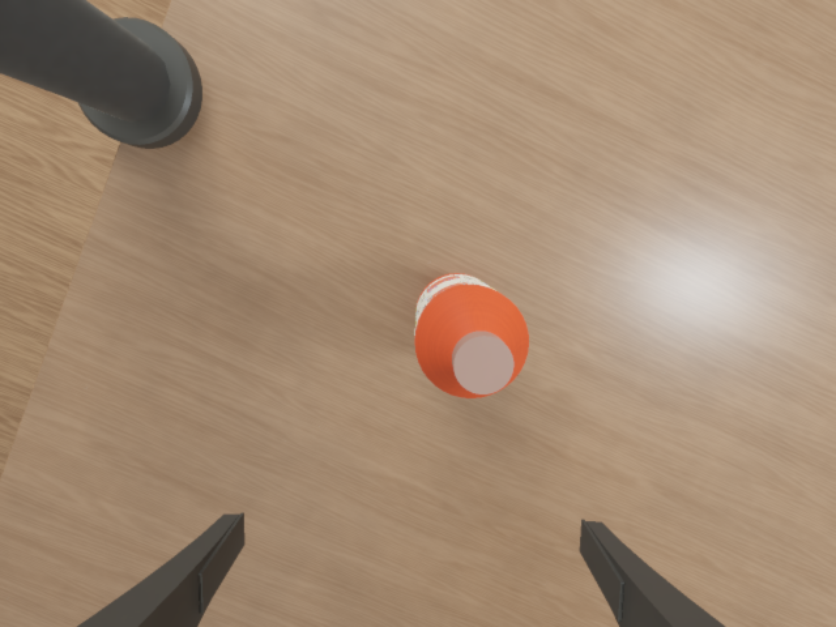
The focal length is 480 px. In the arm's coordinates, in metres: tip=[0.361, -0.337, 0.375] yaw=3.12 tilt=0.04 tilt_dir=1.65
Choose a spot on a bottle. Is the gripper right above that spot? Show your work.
Bottle: pixel (476, 350)
Spot straight below the gripper: (415, 335)
Error right in the picture ≈ 0.030 m
Error up in the picture ≈ 0.027 m, after correcting for the viewing angle (in raw pixels, the point is below the landing spot)
Picture right, in the arm's axes = (cos(yaw), sin(yaw)) = (cos(3.12), sin(3.12)) = (-1.000, 0.022)
Picture up, in the arm's axes = (-sin(yaw), cos(yaw)) = (-0.022, -1.000)
Move = error right · picture right + error up · picture up = 0.030 · (-1.000, 0.022) + 0.027 · (-0.022, -1.000) = (-0.031, -0.026) m
Goal = tip + move = (0.361, -0.337) + (-0.031, -0.026) = (0.330, -0.363) m
Length of the move = √((-0.031)² + (-0.026)²) = 0.040 m
Lined up (within 0.02 m)? 0.040 ≥ 0.02, so no
